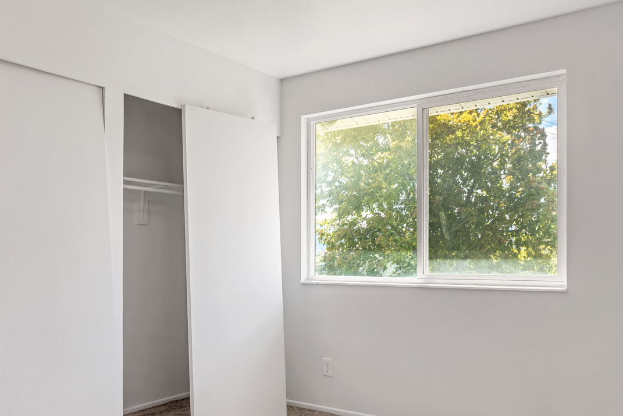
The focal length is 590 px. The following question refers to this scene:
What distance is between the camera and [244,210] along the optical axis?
13.3 ft

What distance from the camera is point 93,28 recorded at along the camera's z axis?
3264 mm

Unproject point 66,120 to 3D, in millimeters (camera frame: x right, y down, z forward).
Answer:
(-1234, -430, 3049)

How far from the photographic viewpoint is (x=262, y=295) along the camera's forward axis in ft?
13.4

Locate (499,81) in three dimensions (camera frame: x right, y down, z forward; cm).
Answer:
(112, -73, 359)

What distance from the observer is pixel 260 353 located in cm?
401

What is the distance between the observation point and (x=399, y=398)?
3817 millimetres

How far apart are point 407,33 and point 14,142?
226cm

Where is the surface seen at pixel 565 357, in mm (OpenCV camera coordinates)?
(1394, 825, 3201)

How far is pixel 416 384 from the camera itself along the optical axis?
12.3 ft

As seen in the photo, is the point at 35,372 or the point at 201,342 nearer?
the point at 35,372

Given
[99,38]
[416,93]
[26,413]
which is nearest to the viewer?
[26,413]

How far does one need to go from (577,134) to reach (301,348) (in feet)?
7.64

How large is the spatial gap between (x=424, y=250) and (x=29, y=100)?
244 centimetres

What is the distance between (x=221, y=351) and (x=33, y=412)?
126cm

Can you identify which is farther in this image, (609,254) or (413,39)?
(413,39)

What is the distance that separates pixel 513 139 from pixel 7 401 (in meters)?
3.03

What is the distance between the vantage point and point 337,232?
4.32 m

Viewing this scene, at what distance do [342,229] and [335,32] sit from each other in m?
1.36

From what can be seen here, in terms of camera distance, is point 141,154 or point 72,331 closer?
point 72,331

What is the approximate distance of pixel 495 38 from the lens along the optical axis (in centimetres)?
361

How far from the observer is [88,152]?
3.12 m

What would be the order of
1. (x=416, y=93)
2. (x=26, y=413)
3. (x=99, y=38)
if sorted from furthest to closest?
(x=416, y=93) > (x=99, y=38) > (x=26, y=413)
